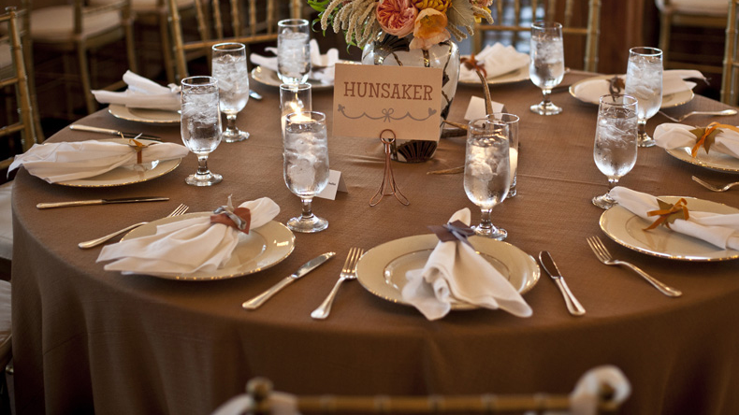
[INFO] the dinner fork @ (127, 229) camera depth: 1.97 m
[INFO] measured distance the dinner knife @ (100, 202) to the stemmed glass @ (306, 164): 0.39 m
[INFO] the dinner knife @ (100, 202) distance to camera: 2.08 m
[INFO] the table number card @ (386, 101) camera distance: 2.09 m
[INFO] the white dinner plate @ (416, 254) → the white folded napkin @ (726, 228) length: 0.47 m
[INFO] farther item, the white folded napkin @ (726, 228) vs point (444, 171): point (444, 171)
[INFO] distance from camera to the stemmed glass @ (306, 164): 1.93 m
[INFO] the white dinner plate @ (416, 254) depth from viewpoint: 1.88 m
